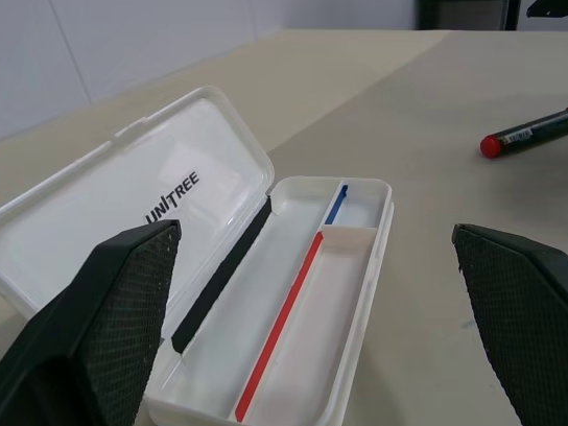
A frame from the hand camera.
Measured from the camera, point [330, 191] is 299 mm away.
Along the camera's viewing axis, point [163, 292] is 92 mm out.
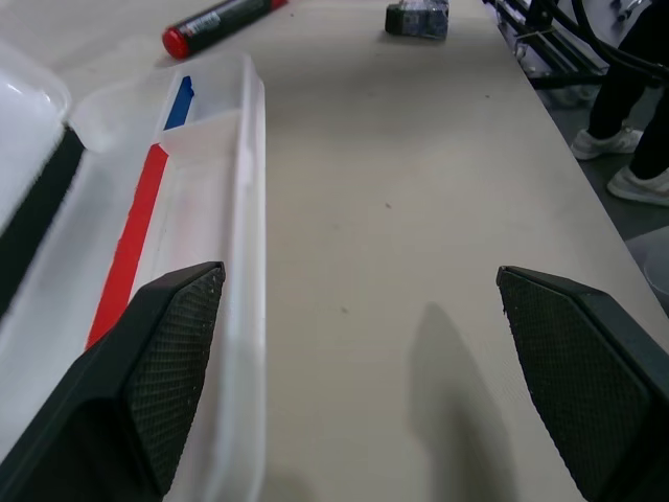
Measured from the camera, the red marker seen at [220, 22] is 273 mm away.
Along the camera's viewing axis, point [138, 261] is 139 mm out.
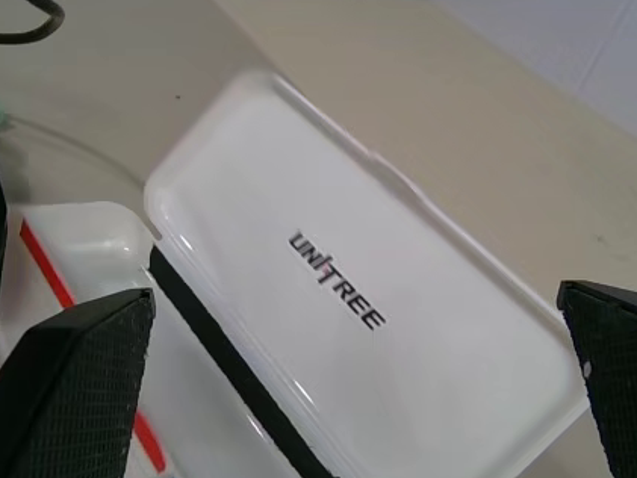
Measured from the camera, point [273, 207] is 235 mm away.
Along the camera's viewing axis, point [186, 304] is 240 mm out.
